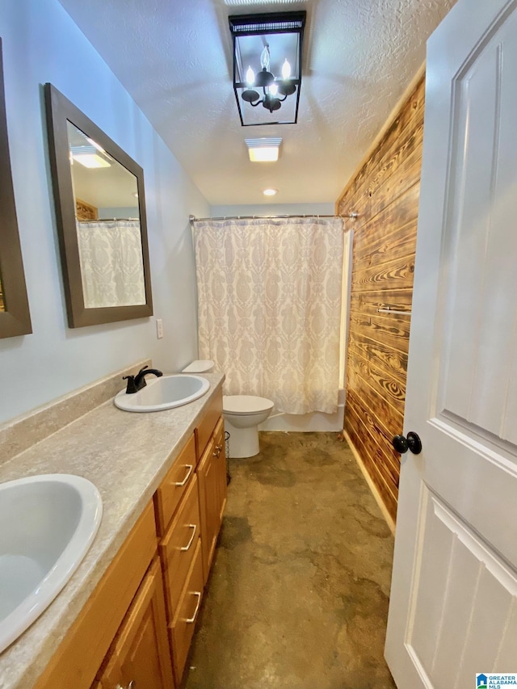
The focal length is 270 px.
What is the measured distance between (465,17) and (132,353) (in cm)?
159

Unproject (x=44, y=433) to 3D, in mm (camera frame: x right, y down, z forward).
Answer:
(-685, 284, 854)

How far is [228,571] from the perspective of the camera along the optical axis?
132 centimetres

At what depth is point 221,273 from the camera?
2350 millimetres

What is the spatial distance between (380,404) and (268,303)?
4.02ft

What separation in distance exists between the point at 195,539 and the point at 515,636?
3.04ft

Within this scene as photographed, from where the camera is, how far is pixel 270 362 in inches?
97.9

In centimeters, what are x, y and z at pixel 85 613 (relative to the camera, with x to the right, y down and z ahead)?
(-28, 44, 44)

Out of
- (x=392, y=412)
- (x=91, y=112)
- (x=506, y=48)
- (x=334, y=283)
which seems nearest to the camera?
(x=506, y=48)

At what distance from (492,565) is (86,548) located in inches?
31.8

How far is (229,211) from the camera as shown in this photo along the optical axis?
302 centimetres

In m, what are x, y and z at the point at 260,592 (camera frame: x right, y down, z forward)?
(0.01, 1.14, 1.23)

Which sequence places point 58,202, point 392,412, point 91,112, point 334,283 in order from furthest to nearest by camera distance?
point 334,283 → point 392,412 → point 91,112 → point 58,202

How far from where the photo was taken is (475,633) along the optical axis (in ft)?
1.99

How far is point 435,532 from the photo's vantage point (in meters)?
0.73

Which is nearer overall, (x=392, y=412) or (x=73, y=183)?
(x=73, y=183)

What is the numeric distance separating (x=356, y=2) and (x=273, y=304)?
66.5 inches

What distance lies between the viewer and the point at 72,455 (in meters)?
0.76

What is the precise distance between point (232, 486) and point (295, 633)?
905 millimetres

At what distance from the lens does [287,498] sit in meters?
1.79

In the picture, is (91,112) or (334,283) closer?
(91,112)

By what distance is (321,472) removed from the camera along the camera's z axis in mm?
2053

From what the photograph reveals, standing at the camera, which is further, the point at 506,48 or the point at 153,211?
the point at 153,211
